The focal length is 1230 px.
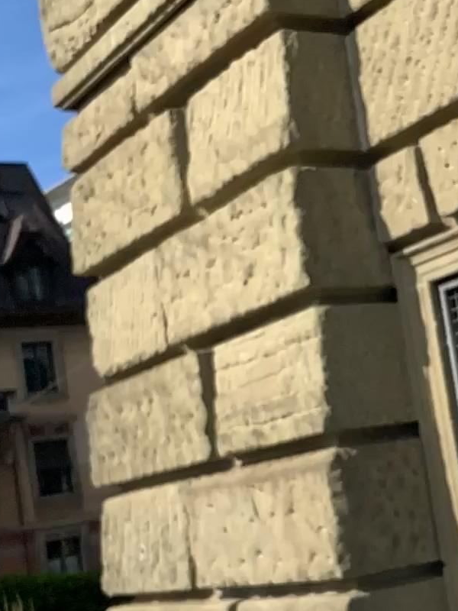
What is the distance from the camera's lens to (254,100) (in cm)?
459

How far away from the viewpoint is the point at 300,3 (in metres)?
4.50

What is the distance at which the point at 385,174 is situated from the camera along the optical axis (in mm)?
4357

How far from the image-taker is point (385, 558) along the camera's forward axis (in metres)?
4.20

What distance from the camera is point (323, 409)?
14.1 ft

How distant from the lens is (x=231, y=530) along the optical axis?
4661 mm

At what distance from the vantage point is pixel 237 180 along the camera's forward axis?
15.3 ft

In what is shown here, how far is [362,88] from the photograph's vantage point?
4409 mm

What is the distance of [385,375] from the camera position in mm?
4319
